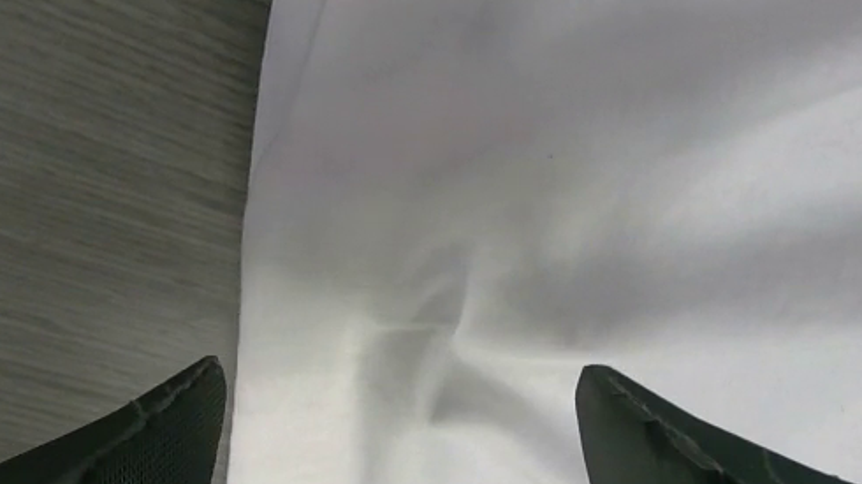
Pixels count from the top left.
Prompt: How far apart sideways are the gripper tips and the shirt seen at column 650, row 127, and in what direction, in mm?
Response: Just about 50 mm right.

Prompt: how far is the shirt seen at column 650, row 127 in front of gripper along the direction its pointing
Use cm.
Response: Looks like 3.3 cm.

